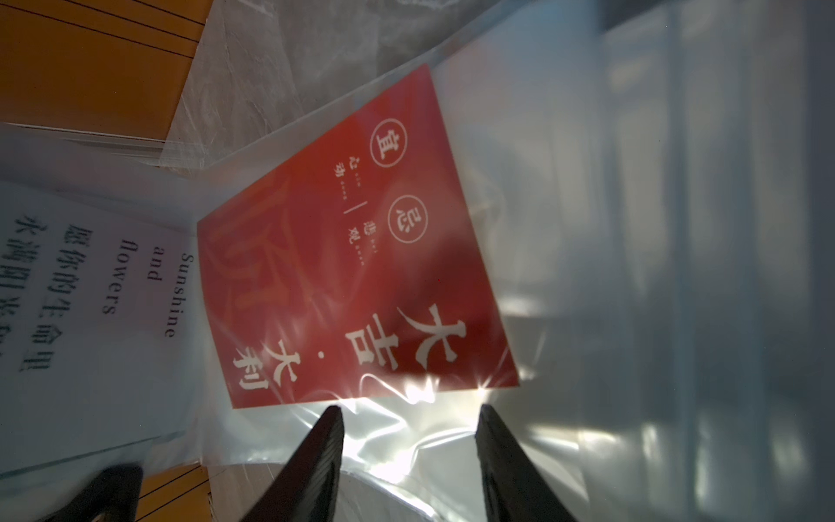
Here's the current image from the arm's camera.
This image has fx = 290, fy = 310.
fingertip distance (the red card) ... 0.05m
